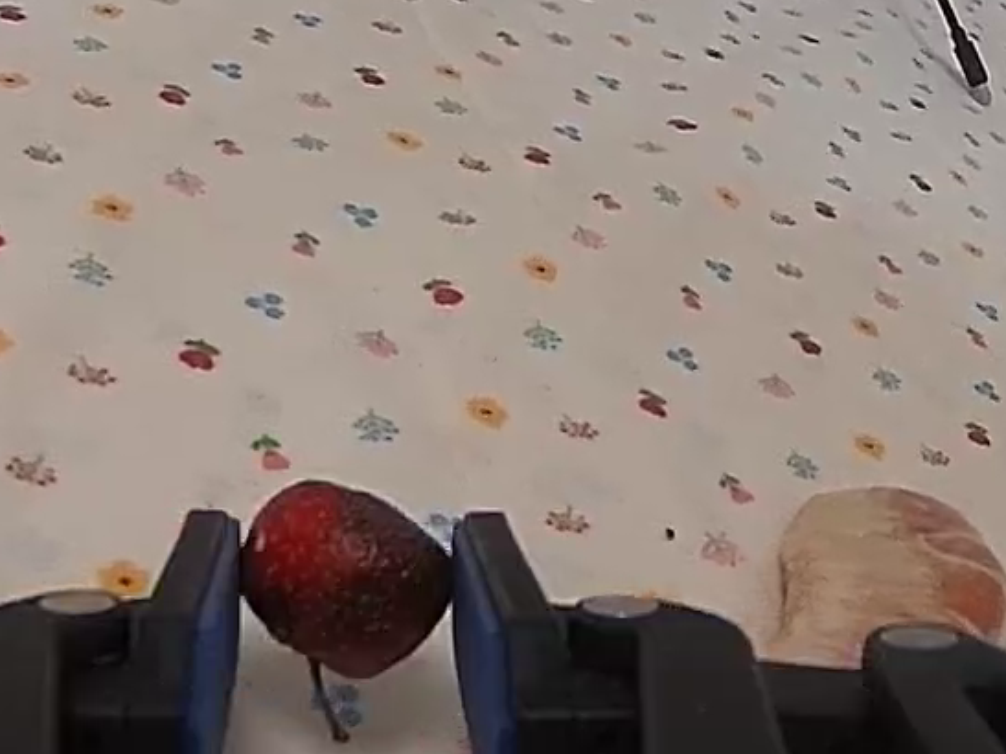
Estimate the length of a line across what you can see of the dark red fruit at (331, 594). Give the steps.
True size ≈ 2.0 cm
Opposite edges: (297, 651), (387, 502)
Size in pixels = √((387 - 297)² + (651 - 502)²) = 174 px
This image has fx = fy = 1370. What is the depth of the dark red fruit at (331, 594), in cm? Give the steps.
Depth = focal length × true size / size in pixels = 1370 × 2.0 / 174 = 15.7 cm
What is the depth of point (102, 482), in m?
0.203
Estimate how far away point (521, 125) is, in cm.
34.3
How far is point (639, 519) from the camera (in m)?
0.232
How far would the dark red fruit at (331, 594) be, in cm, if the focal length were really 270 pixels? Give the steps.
Depth = focal length × true size / size in pixels = 270 × 2.0 / 174 = 3.1 cm
